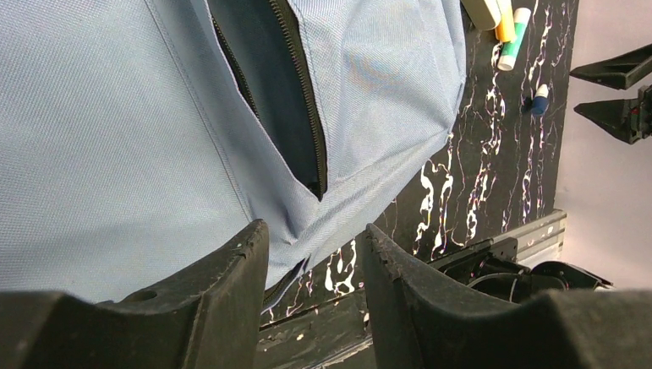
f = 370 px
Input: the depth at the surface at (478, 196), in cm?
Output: About 51.8 centimetres.
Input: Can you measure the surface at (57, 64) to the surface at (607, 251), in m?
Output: About 0.828 metres.
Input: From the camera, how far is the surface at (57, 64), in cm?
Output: About 16.2 centimetres.
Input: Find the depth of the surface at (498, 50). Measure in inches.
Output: About 19.3 inches.
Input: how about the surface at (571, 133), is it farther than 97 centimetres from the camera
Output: No.
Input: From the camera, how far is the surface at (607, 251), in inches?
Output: About 26.2 inches.
